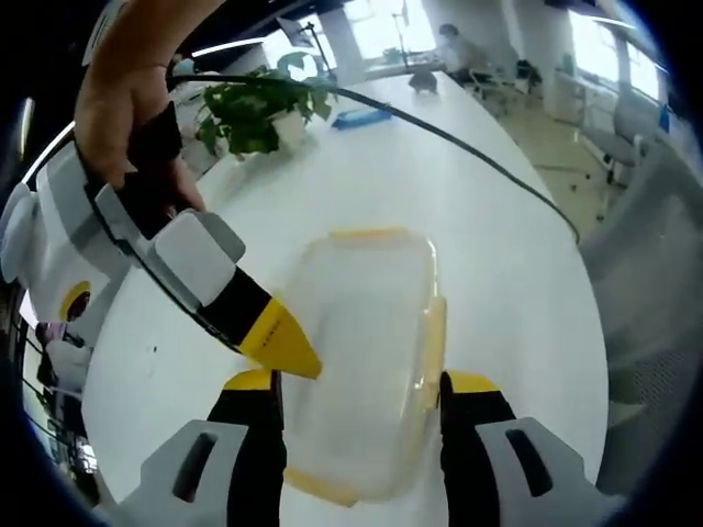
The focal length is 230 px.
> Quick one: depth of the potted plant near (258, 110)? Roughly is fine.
41 cm
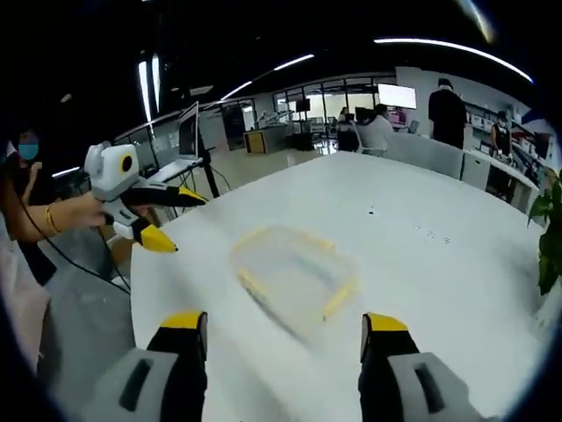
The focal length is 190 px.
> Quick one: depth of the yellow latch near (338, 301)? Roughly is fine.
25 cm
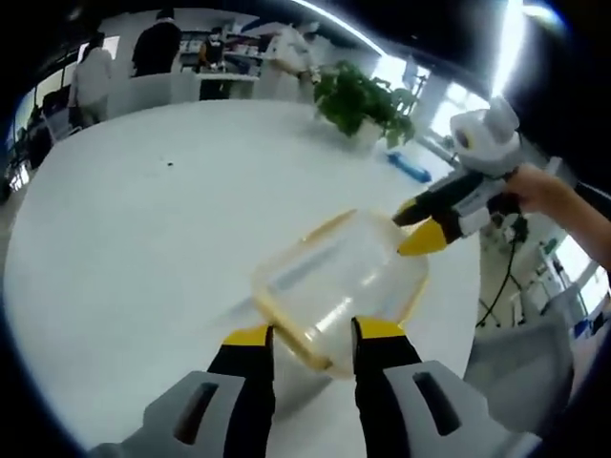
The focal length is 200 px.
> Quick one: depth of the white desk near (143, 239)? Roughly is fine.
18 cm
